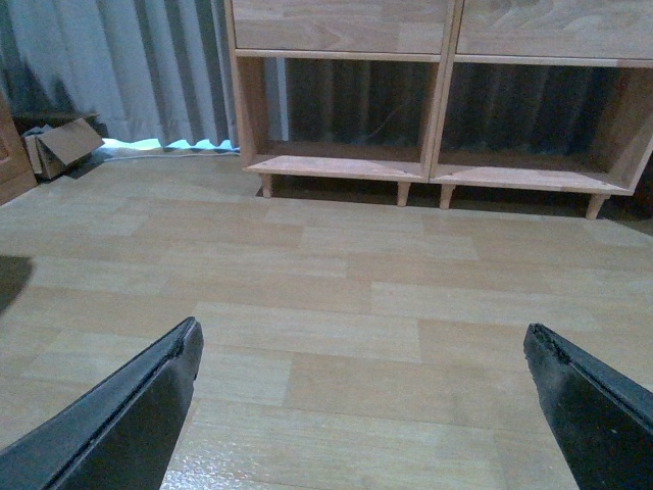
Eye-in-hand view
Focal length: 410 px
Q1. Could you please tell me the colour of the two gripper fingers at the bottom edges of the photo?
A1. Black or very dark

Q2. Estimate the real-world distance between the floor seen at (x=337, y=307) and pixel (x=433, y=377).
A2. Somewhere around 25.9 cm.

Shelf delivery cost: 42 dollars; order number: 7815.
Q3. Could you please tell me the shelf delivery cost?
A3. 42 dollars

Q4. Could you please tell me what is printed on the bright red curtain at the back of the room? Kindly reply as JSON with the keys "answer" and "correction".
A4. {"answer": null, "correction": "The curtain is not bright red; it is a bluish-grey colour, and no print is visible on it."}

Q5. Find the depth of pixel (x=281, y=459).
A5. The depth is 61.2 cm.

Q6. What's the distance to the floor seen at (x=337, y=307) from the camera position?
A6. Approximately 90.7 cm.

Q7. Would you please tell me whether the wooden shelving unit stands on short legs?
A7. Yes, the wooden shelving unit stands on short legs.

